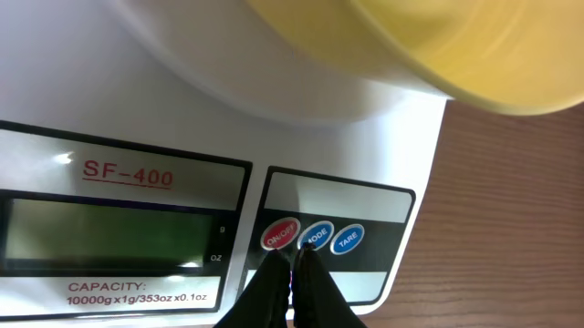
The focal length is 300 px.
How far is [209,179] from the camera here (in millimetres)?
90

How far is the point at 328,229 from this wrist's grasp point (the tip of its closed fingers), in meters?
0.02

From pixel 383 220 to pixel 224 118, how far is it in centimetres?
7.6

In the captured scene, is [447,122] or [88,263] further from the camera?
[447,122]

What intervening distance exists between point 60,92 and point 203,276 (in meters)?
0.07

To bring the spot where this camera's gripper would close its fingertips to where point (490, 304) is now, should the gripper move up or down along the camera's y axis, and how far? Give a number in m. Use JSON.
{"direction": "down", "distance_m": 0.060}

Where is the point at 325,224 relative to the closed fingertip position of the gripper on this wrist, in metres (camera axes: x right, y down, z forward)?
(0.012, -0.011, 0.016)

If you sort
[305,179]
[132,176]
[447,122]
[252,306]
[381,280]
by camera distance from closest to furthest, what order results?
[252,306], [132,176], [305,179], [381,280], [447,122]

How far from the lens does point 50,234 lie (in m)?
0.08

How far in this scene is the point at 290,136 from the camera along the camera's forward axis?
0.317ft

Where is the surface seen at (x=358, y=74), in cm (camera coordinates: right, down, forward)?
(1.9, -2.7, 9.0)

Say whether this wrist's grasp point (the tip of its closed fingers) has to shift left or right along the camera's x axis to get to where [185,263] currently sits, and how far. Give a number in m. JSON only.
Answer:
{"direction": "left", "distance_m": 0.034}

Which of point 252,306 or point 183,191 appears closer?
point 252,306

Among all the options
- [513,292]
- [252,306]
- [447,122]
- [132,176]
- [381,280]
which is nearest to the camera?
[252,306]

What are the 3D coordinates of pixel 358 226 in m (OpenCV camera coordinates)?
(0.025, 0.025, 0.117)

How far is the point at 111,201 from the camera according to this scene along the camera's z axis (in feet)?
0.27

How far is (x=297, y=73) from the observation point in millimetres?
86

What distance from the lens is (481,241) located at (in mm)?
182

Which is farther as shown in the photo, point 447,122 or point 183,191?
point 447,122

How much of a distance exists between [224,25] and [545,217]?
0.25 meters

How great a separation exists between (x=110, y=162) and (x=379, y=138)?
87mm

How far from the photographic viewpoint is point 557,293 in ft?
0.75

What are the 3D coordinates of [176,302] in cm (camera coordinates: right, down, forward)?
(-3.9, 4.5, 9.7)

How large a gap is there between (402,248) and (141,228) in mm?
104

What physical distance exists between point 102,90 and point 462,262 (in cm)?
19.8

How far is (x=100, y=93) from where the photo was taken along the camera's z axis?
75 millimetres

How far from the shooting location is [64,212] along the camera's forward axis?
0.256ft
